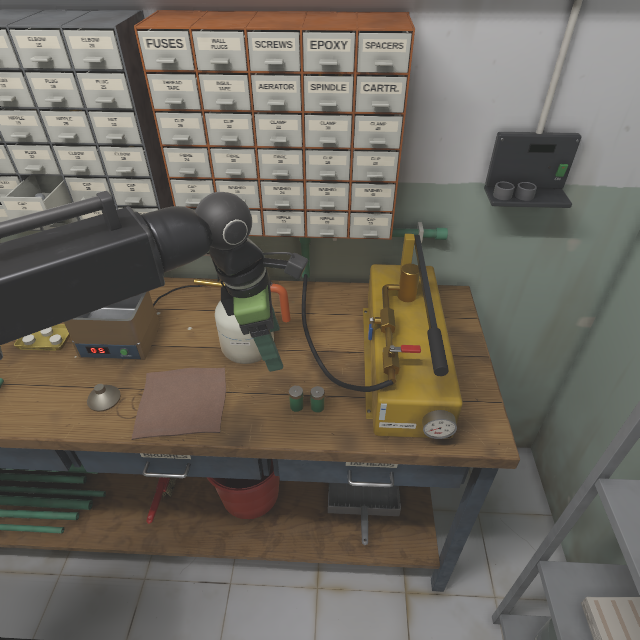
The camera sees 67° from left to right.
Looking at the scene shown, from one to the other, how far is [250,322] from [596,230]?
114.2 centimetres

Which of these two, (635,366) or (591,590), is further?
(635,366)

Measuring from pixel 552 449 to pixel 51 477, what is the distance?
1.861m

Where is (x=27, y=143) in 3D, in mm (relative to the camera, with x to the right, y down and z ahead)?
(-671, -405, 1116)

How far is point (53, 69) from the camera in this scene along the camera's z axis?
3.302 ft

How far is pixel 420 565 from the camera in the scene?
154.5cm

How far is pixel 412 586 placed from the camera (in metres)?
1.668

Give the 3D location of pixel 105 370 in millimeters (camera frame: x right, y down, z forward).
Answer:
(-554, 130, 1256)

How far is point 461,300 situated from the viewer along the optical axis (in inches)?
57.68

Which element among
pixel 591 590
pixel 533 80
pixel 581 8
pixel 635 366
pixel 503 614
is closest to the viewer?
pixel 581 8

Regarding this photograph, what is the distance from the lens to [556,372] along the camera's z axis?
1.764 meters

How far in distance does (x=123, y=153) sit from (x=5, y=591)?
1546 millimetres

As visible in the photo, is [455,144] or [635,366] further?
[635,366]

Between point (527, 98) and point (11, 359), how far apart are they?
1.455 meters

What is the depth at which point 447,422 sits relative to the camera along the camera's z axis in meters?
1.019

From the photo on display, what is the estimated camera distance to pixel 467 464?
1081mm

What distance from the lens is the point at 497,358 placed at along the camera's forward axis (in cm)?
173.1

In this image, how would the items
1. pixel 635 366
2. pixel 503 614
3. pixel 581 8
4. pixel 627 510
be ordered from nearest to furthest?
pixel 627 510
pixel 581 8
pixel 635 366
pixel 503 614

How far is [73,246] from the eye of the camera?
0.514 metres

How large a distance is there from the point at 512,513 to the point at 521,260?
101.5cm

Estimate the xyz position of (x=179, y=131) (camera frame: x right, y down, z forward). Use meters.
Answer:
(-0.311, -0.417, 1.077)

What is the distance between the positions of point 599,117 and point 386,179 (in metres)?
0.544

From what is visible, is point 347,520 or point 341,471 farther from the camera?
point 347,520
